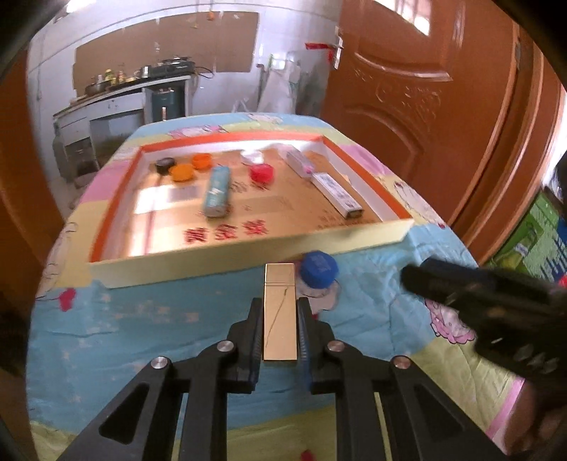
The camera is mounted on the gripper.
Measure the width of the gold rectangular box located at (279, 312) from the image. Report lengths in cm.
1.7 cm
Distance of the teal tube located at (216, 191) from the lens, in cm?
20.8 cm
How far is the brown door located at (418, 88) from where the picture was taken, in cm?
42.7 cm
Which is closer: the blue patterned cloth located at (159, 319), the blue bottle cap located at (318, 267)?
The blue patterned cloth
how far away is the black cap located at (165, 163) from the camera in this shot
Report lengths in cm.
25.0 cm
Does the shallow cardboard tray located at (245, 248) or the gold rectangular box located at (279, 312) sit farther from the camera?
The shallow cardboard tray
